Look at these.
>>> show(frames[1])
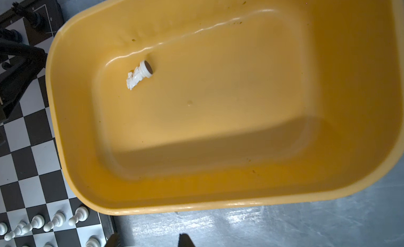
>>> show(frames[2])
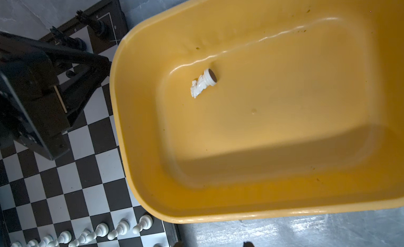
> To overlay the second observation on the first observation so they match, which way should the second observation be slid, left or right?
left
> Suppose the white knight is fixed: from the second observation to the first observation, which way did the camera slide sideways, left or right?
right
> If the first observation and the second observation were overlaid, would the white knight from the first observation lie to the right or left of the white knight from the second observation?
left
